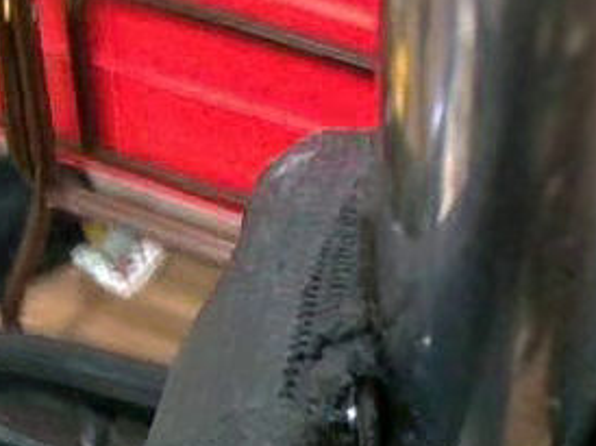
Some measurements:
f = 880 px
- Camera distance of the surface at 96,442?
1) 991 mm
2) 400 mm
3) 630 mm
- 3
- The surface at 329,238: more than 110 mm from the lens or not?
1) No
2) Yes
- 1
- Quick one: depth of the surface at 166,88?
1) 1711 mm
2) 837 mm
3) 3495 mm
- 2
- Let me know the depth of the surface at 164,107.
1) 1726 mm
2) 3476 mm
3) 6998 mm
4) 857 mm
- 4
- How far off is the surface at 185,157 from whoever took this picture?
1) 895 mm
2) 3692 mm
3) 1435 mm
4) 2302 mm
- 1
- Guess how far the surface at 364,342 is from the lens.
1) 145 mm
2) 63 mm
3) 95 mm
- 2
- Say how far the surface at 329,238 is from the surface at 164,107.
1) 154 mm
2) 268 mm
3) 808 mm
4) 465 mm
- 3
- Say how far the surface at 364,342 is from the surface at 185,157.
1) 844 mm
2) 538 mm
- 1
